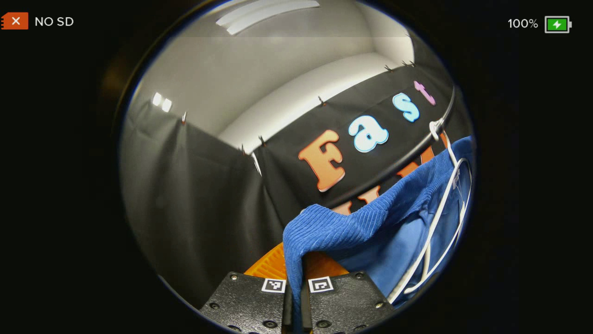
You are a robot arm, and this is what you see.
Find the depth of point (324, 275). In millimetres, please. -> 77 mm
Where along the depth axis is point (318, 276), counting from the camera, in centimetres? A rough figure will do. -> 8 cm
